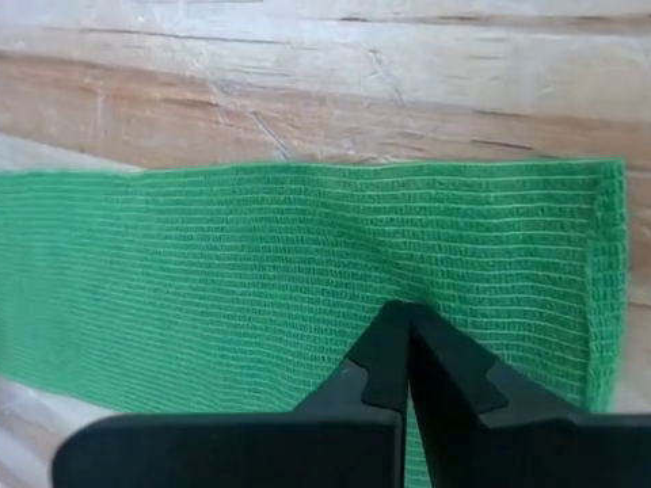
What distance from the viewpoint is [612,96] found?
7.0 centimetres

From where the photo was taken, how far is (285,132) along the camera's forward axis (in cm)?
10.4

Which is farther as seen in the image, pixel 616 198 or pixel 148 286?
pixel 148 286

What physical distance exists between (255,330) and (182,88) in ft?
0.22

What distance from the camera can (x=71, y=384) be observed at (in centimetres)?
17.9

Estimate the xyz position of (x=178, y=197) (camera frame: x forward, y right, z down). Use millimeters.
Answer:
(125, -40, -13)

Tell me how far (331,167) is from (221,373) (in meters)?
0.07

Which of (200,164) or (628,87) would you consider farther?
(200,164)

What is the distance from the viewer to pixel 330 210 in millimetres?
102

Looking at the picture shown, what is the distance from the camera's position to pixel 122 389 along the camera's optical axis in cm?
16.3

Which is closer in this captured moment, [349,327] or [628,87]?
[628,87]

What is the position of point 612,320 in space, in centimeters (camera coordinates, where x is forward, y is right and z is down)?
(7.8, 5.4, 1.4)

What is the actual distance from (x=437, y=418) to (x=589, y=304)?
3.6 cm

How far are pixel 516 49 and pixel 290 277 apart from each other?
7.2 cm

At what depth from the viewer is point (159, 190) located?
0.13 metres

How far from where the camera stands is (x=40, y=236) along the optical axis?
0.16 m

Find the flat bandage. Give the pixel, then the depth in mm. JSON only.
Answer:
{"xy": [280, 271], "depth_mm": 115}

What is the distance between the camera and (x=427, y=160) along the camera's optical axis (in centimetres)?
8.8
